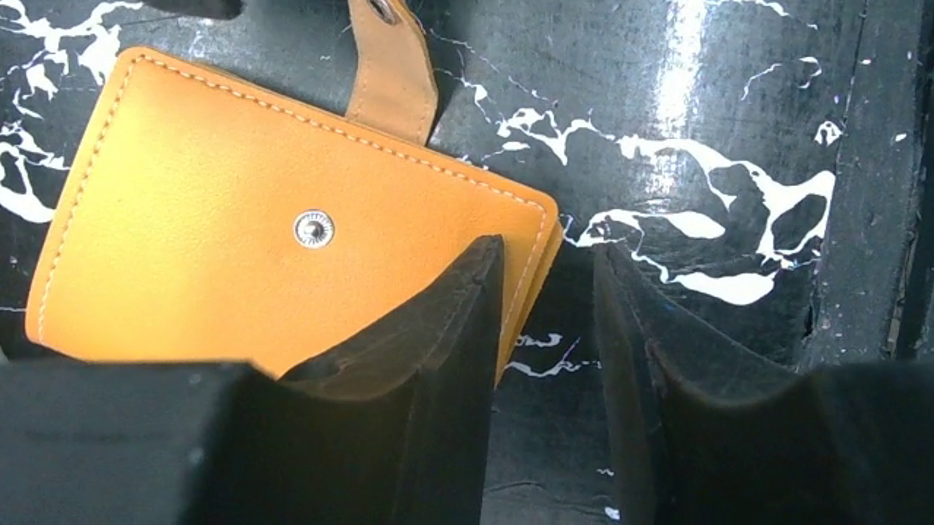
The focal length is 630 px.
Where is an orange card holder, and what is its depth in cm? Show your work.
Location: (263, 217)
Opposite edges: (81, 142), (509, 180)
Span in the image = √((509 - 81)² + (180 - 142)²) = 430 px
Physical span ≈ 9.5 cm
Depth = focal length · physical span / span in the image = 630 · 9.5 / 430 = 13.9 cm
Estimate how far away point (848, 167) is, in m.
0.17
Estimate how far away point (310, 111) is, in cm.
14.5
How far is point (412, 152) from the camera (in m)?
0.15
